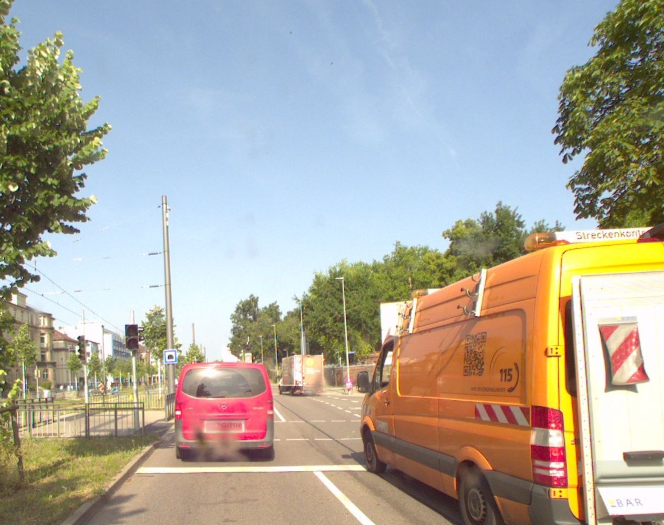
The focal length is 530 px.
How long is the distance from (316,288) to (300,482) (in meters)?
73.3

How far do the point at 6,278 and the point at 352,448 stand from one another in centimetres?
771

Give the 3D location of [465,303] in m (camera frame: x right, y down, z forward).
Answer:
(1.27, 0.43, 5.65)

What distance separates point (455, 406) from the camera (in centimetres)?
542

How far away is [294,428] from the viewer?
15.2 metres

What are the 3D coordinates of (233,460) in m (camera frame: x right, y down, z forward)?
(-1.73, 3.50, 8.99)

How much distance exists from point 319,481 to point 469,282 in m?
3.54

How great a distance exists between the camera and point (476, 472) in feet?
16.2

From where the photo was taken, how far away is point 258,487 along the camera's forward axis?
678 cm

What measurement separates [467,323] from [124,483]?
5064mm

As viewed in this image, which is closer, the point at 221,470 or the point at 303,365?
the point at 221,470

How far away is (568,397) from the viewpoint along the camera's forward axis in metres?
4.08

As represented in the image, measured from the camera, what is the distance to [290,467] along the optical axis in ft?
28.0

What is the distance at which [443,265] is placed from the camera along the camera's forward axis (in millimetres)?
81751

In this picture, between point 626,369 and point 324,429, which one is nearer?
point 626,369

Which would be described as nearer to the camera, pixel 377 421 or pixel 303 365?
pixel 377 421

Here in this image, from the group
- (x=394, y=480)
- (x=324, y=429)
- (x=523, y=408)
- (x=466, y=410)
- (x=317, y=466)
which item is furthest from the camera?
(x=324, y=429)

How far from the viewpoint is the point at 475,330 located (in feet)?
17.4

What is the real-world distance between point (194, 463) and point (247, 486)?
2.05 m

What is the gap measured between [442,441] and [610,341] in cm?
215

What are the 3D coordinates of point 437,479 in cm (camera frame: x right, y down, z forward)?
(116, 237, 587)

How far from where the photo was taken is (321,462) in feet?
29.9

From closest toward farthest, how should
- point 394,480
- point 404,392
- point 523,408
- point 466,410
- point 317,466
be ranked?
1. point 523,408
2. point 466,410
3. point 404,392
4. point 394,480
5. point 317,466
